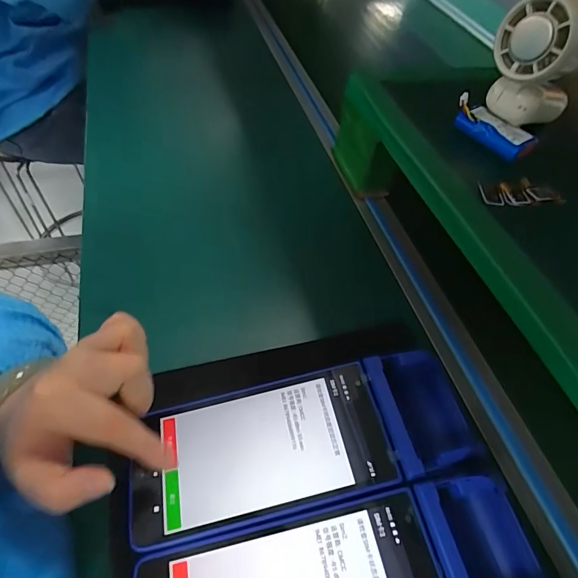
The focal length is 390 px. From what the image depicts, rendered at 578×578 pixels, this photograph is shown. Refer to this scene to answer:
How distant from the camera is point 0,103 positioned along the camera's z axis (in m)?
0.748

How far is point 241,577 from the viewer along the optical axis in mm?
213

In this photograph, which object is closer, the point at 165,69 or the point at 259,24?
the point at 259,24

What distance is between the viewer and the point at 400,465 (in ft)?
0.766

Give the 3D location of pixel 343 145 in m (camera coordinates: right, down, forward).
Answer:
(0.064, -0.166, 0.454)

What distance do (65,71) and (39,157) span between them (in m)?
0.230

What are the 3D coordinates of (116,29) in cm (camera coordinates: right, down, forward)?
(-33.6, -50.4, 75.9)

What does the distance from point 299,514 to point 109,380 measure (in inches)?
5.19

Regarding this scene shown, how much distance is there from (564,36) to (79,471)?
0.400 m

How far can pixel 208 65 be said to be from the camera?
2.903ft

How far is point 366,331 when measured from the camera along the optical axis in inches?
13.56

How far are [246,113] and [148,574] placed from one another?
973 millimetres

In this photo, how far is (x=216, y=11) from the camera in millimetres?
688

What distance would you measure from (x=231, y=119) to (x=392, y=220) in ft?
2.624

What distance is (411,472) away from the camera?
0.231m

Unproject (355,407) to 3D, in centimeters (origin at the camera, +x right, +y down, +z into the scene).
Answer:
(4.4, 7.8, 25.8)

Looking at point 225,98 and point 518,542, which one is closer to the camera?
point 518,542

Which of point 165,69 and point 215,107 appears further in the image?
point 215,107

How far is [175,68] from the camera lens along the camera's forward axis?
88.6 cm

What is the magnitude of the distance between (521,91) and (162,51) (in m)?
0.766

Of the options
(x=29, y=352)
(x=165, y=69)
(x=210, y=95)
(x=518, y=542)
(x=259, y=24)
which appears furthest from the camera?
(x=210, y=95)

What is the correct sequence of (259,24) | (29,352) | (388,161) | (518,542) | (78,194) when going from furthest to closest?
(78,194) → (259,24) → (388,161) → (29,352) → (518,542)

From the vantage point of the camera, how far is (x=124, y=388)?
0.694ft
